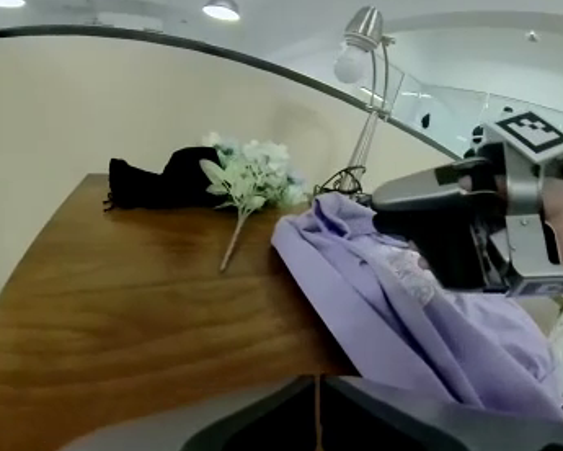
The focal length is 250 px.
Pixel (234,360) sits 0.162 m from the camera.
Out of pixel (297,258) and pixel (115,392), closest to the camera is pixel (115,392).
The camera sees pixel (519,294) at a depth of 0.134 m.
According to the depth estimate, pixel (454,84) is 3.001 m from the camera.
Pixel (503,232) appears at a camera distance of 0.142 m.
